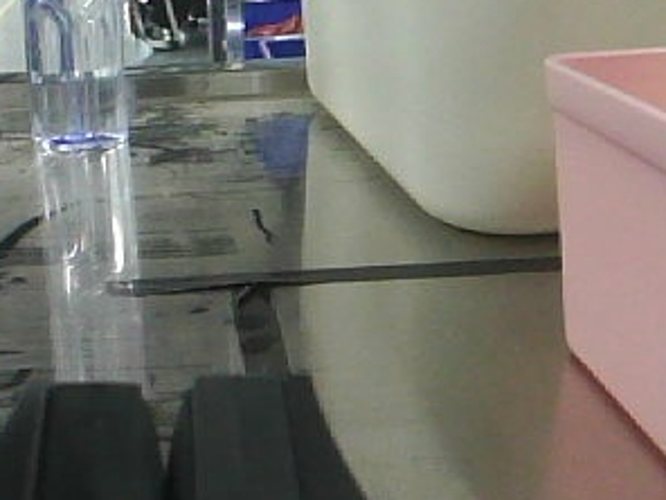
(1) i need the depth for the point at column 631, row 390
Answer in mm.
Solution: 352 mm
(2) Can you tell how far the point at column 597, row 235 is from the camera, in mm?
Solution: 359 mm
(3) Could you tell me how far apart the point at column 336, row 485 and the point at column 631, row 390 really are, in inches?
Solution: 10.8 in
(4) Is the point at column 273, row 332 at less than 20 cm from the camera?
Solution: no
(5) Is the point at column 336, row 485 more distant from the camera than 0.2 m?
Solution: no
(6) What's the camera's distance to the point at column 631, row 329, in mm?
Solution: 344 mm
